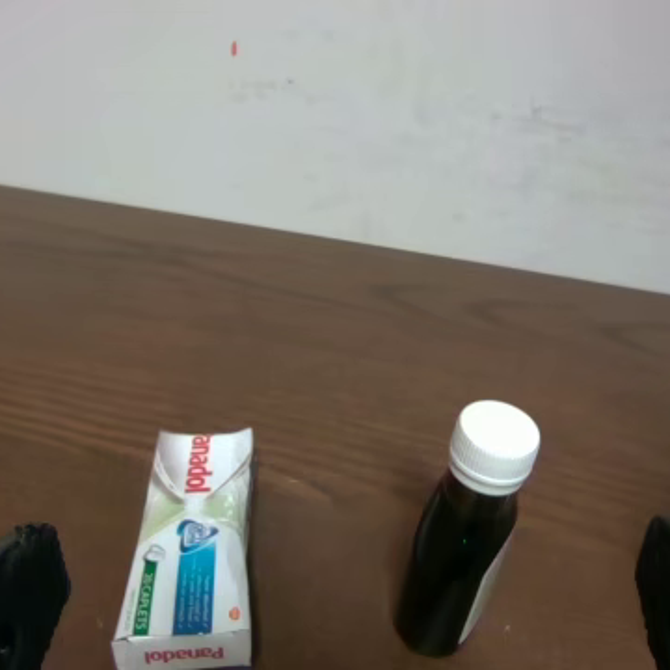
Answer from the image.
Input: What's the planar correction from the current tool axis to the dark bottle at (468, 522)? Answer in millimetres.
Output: right: 48, then down: 86
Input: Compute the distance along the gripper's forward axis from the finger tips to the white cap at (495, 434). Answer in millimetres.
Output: 106
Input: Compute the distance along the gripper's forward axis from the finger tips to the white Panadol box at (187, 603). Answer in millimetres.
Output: 93
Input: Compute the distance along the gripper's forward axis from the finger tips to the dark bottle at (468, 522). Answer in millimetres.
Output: 98
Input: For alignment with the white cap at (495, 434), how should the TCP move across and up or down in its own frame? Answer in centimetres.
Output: right: 5.6, then down: 5.3
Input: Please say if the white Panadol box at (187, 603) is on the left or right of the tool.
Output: left
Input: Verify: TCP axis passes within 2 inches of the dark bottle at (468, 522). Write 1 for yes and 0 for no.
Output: 0
